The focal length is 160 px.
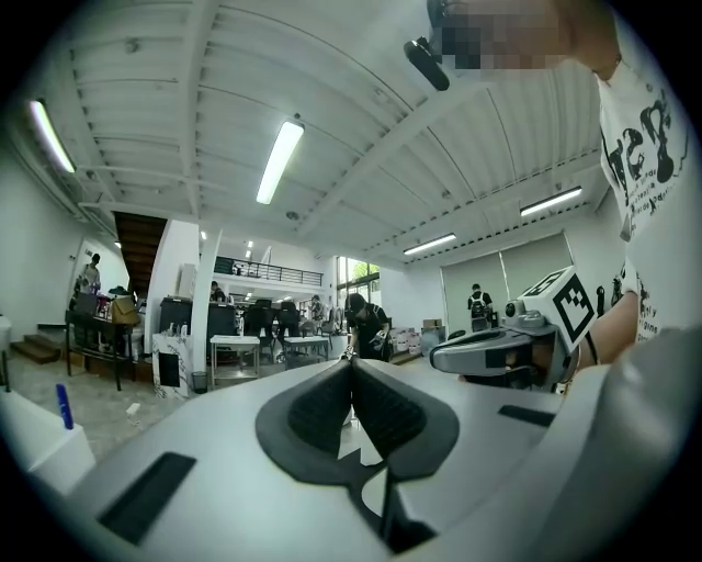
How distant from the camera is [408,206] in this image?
11.664ft

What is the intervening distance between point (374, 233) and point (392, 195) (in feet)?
5.406

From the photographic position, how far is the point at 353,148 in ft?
6.951

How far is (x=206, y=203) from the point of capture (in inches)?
112.59

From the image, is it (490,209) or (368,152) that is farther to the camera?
(490,209)

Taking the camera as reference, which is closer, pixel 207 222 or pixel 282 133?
pixel 282 133

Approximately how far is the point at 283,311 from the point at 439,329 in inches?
212.20

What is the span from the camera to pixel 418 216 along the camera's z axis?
3.924 m

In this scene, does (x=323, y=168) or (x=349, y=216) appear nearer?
(x=323, y=168)

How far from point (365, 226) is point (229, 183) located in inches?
132.60

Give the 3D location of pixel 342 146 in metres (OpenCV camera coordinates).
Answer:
(-0.120, -1.984, 2.077)

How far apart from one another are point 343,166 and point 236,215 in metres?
2.894

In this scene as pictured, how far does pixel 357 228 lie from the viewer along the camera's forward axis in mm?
4553

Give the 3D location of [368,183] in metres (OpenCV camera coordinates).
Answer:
(0.326, -1.819, 2.880)

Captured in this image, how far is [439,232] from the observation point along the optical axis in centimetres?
457.7

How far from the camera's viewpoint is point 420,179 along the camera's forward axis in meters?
2.706

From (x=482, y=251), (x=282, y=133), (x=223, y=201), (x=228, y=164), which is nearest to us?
(x=282, y=133)

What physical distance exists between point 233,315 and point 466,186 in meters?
5.816

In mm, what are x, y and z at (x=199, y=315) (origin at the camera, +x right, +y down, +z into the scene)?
(-3052, 729, 2602)

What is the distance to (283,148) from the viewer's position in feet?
5.337

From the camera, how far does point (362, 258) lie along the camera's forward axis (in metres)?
6.050

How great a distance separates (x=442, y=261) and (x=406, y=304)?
254.8 centimetres

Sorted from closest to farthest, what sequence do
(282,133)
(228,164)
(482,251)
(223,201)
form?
(282,133) → (228,164) → (223,201) → (482,251)
